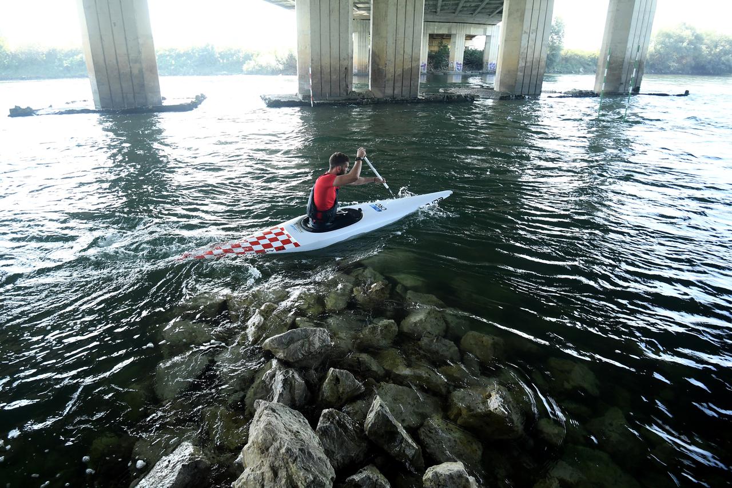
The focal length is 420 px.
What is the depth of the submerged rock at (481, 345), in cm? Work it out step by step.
Endpoints: (460, 339), (502, 354)
Real span ≈ 39.0 cm
Apparent span = √((502 - 460)² + (354 - 339)²) = 45 px
Distance = focal length × real span / apparent span = 420 × 39.0 / 45 = 364.0 cm
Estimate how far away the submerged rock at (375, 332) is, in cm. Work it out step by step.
Endpoints: (359, 334), (397, 334)
Real span ≈ 34.1 cm
Apparent span = 397 - 359 = 38 px
Distance = focal length × real span / apparent span = 420 × 34.1 / 38 = 376.9 cm
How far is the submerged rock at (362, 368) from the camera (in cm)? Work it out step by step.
Endpoints: (344, 357), (384, 375)
Real span ≈ 34.8 cm
Apparent span = √((384 - 344)² + (375 - 357)²) = 44 px
Distance = focal length × real span / apparent span = 420 × 34.8 / 44 = 332.2 cm
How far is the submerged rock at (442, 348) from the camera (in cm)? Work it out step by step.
Endpoints: (419, 345), (459, 352)
Real span ≈ 34.8 cm
Apparent span = √((459 - 419)² + (352 - 345)²) = 41 px
Distance = focal length × real span / apparent span = 420 × 34.8 / 41 = 356.5 cm
